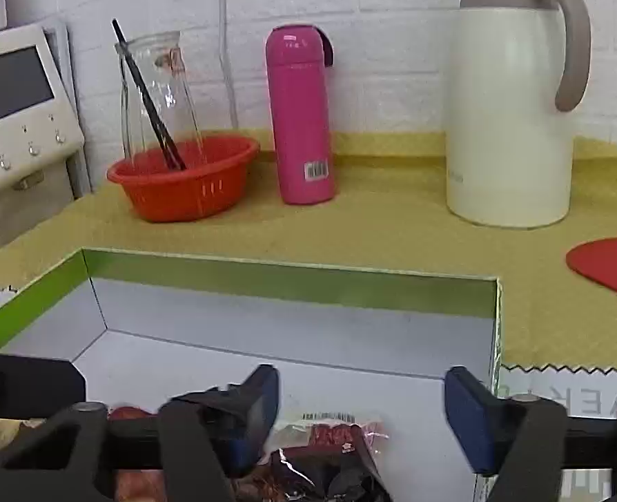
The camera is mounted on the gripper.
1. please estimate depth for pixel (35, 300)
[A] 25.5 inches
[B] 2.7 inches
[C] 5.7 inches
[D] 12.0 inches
D
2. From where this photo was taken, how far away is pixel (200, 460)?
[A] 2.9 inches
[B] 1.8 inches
A
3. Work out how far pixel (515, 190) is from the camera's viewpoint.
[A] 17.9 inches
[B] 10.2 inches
A
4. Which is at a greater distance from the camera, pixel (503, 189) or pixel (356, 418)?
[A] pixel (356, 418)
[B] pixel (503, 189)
B
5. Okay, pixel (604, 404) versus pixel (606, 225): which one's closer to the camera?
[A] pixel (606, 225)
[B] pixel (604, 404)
B
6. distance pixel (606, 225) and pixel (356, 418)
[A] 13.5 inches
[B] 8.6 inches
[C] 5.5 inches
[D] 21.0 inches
A
